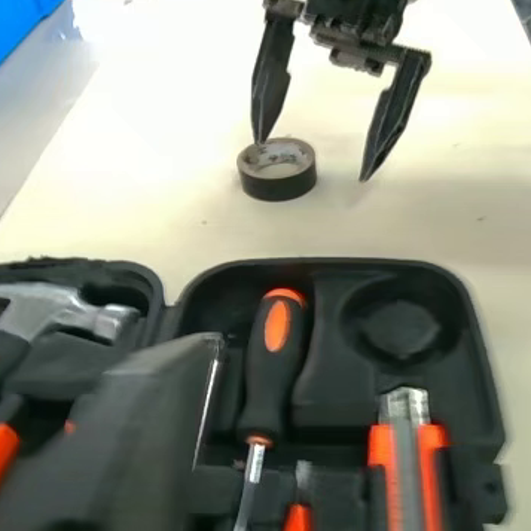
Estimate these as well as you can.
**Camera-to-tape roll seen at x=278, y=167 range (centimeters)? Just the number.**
38.5

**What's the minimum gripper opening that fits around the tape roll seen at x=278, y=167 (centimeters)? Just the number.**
5.0

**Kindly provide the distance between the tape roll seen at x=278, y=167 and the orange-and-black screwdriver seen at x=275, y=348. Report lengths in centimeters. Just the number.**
17.0

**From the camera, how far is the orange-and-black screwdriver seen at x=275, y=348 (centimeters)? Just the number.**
26.0

